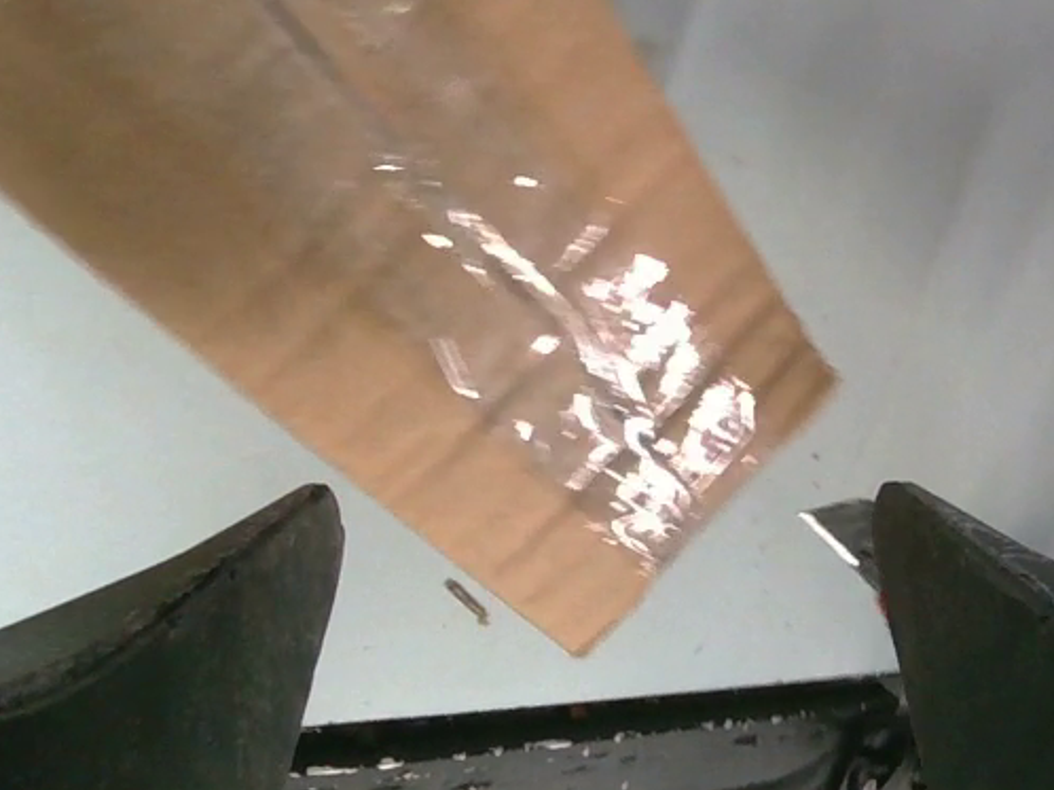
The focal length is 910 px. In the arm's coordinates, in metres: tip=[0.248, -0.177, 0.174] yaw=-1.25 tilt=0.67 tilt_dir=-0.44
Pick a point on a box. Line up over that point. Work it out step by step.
Box: pixel (293, 87)
Where the gripper would land: (501, 405)
Error right in the image ≈ -0.033 m
Error up in the image ≈ 0.063 m
Image right, in the arm's axes = (cos(yaw), sin(yaw)) = (cos(-1.25), sin(-1.25)) = (0.315, -0.949)
Image up, in the arm's axes = (-sin(yaw), cos(yaw)) = (0.949, 0.315)
Move = error right * image right + error up * image up = -0.033 * (0.315, -0.949) + 0.063 * (0.949, 0.315) = (0.049, 0.051) m
New position = tip + move = (0.248, -0.177) + (0.049, 0.051) = (0.297, -0.126) m
Distance to move = sqrt(0.049^2 + 0.051^2) = 0.071 m
Already lined up (within 0.02 m)? 0.071 >= 0.02, so no
